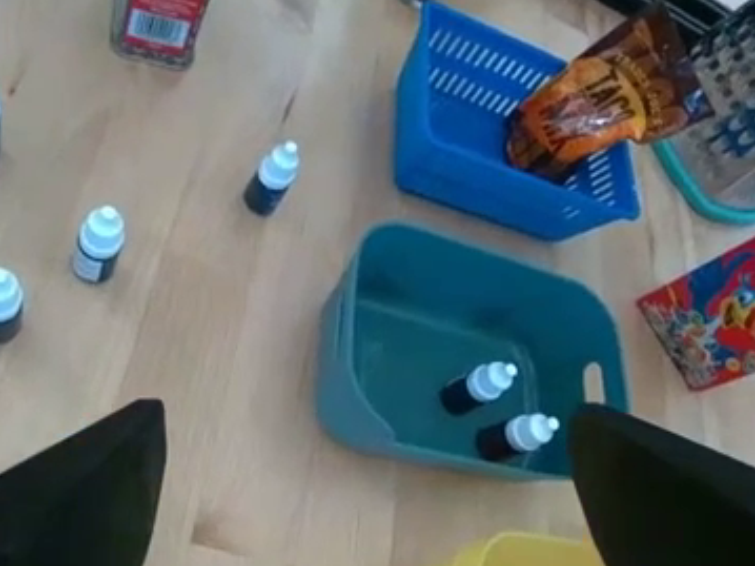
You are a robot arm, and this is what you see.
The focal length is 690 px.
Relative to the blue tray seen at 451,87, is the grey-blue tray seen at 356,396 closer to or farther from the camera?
closer

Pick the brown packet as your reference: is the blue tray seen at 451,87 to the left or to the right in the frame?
left

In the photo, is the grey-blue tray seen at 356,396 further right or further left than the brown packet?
left

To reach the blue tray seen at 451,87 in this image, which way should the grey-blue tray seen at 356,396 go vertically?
up

